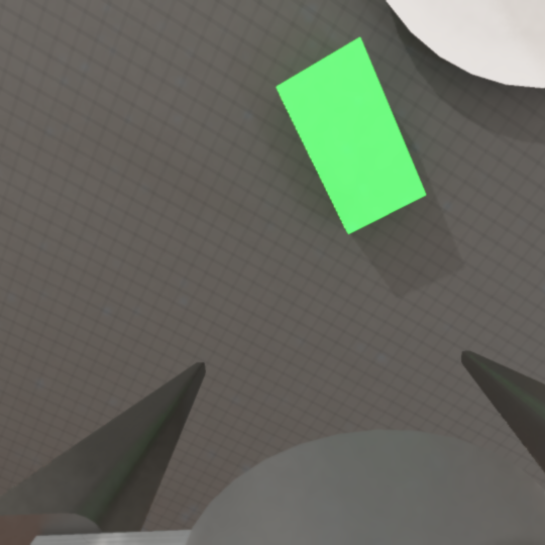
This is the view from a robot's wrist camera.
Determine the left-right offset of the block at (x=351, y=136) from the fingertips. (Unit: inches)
Something like 0.5 in to the right.
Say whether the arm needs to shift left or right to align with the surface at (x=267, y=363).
Left, as far as I can tell.
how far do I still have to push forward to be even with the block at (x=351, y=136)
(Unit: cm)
7.0 cm ahead.
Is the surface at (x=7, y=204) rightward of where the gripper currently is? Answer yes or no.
no
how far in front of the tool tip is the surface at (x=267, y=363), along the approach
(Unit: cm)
Something like 10.7 cm.
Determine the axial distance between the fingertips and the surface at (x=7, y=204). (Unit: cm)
10.8 cm along the approach axis.
